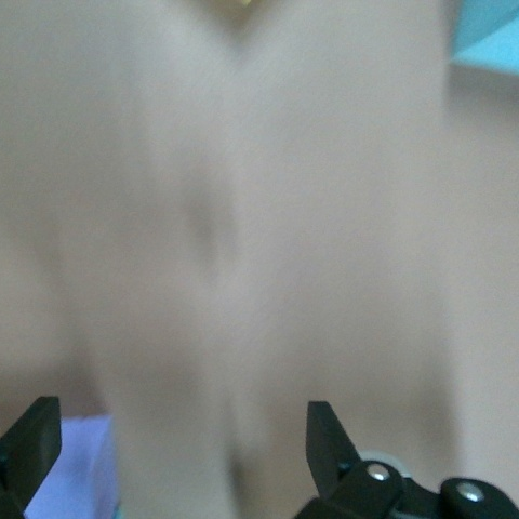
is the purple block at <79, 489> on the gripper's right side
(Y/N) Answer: N
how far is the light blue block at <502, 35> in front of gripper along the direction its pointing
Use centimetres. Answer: 7.3 cm
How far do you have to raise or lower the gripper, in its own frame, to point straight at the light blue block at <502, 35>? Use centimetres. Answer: up: 17.8 cm
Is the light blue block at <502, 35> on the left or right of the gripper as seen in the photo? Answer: right
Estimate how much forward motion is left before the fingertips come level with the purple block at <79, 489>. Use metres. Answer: 0.044 m
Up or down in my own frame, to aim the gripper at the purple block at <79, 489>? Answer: down
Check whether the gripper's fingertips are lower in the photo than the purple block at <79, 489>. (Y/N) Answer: N
